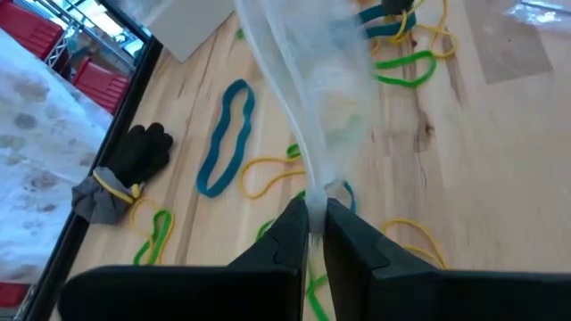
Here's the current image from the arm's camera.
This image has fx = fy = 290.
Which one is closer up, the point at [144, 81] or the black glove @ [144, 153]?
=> the black glove @ [144, 153]
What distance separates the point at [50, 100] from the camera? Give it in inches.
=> approximately 43.3 inches
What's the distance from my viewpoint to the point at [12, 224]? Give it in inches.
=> approximately 38.4 inches
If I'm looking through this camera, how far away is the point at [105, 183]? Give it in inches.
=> approximately 14.1 inches
